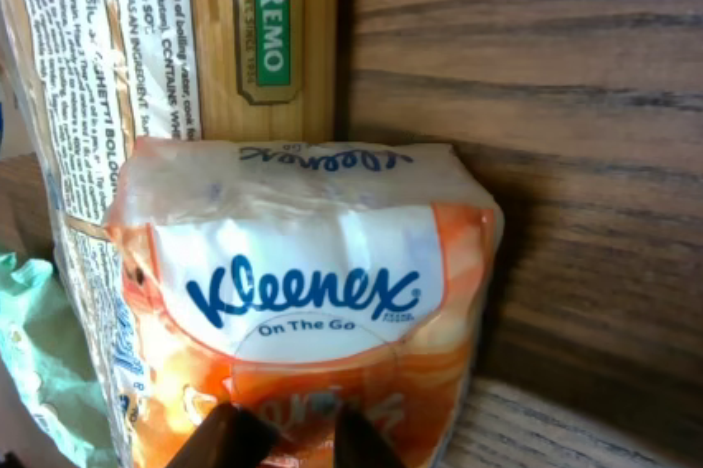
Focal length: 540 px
The separation between the fingertips and the soft orange-and-white Kleenex tissue pack at x=307, y=249 measures 4.0 centimetres.
